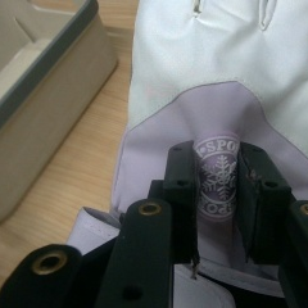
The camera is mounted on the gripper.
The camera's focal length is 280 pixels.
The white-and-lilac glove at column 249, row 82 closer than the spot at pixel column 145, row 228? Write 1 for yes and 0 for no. 0
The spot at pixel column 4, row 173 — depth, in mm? about 269 mm
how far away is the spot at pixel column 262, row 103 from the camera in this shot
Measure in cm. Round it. about 10 cm
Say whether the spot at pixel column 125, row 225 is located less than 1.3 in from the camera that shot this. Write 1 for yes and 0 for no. 0
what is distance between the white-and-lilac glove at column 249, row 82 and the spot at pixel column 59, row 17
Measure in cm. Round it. about 34 cm
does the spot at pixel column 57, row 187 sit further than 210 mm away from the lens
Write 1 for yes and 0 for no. 1
